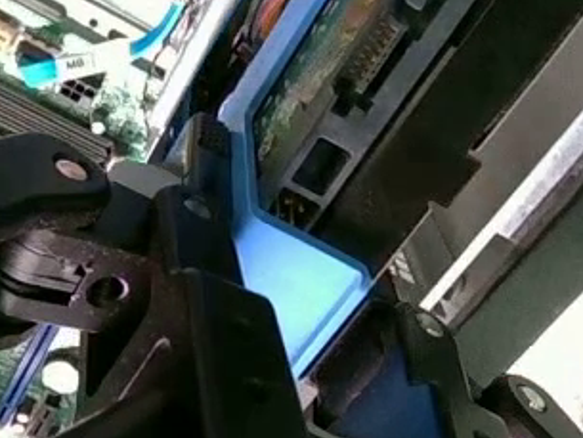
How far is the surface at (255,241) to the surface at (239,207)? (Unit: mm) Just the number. 7
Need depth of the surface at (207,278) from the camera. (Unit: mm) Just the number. 95
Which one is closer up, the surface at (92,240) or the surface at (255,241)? surface at (92,240)
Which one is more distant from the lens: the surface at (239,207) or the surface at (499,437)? surface at (239,207)
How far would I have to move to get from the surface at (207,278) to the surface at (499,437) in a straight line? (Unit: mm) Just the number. 45
